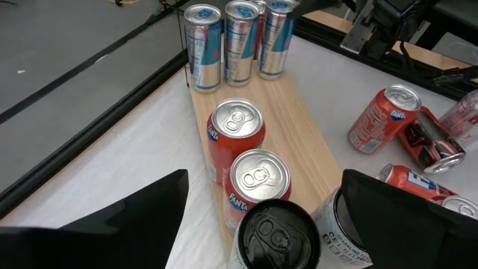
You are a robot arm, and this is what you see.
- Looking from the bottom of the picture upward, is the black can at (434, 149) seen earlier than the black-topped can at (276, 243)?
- No
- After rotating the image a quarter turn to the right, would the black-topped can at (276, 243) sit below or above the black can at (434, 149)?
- Above
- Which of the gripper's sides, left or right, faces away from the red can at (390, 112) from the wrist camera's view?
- Left
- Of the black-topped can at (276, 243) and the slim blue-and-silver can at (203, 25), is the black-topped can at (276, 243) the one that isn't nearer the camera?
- No
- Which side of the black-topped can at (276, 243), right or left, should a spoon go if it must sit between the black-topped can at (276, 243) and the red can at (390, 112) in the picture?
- Right
